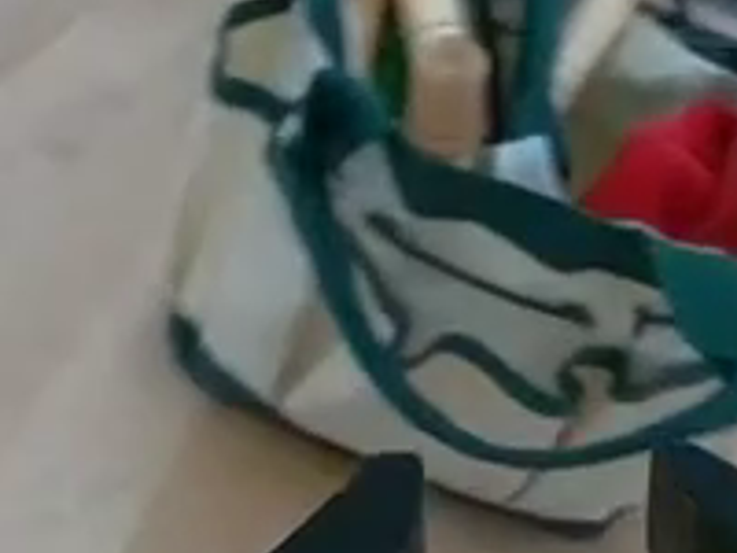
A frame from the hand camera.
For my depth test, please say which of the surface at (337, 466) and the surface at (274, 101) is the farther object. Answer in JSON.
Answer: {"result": "surface at (337, 466)"}
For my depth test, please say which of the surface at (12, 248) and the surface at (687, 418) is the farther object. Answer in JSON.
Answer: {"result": "surface at (12, 248)"}
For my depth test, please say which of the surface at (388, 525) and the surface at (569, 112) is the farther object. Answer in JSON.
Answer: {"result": "surface at (569, 112)"}
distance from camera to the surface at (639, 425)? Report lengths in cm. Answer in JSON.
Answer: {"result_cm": 28.4}
